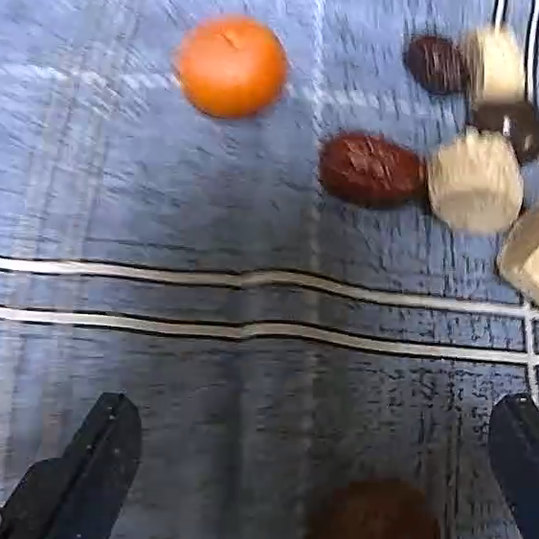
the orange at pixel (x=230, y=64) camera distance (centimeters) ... 16.9
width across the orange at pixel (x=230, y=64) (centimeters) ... 3.3
